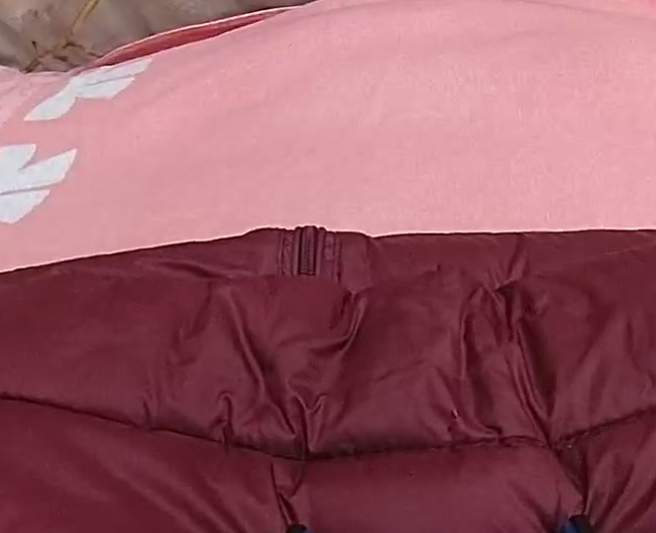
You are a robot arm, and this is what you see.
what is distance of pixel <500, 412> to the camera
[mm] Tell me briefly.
The estimated depth of pixel <500, 412> from the camera is 130 mm.

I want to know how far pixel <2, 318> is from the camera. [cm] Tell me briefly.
From where the picture was taken, pixel <2, 318> is about 18.2 cm away.

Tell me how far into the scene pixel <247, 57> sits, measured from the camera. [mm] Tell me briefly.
The z-distance from the camera to pixel <247, 57> is 457 mm.

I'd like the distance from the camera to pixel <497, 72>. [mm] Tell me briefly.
The distance from the camera to pixel <497, 72> is 361 mm.

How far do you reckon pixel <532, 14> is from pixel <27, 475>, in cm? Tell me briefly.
Measured point to point, pixel <532, 14> and pixel <27, 475> are 44.2 cm apart.

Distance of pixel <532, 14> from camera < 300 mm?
No

